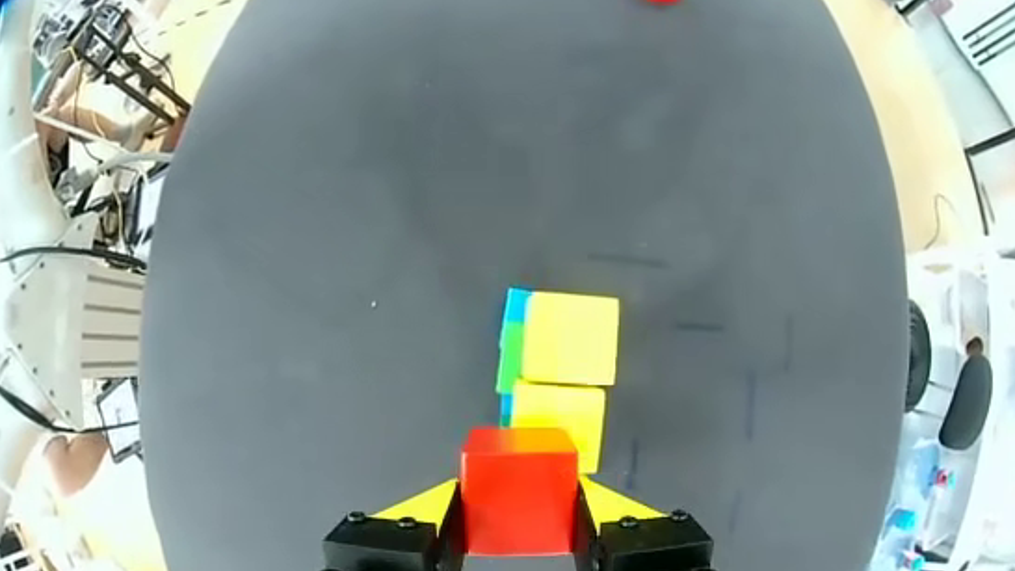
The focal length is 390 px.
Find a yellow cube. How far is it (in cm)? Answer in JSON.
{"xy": [571, 331], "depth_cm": 13.1}
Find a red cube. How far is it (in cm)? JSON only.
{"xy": [517, 475], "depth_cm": 9.3}
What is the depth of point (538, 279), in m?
0.220
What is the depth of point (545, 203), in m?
0.221
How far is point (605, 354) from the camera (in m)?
0.132
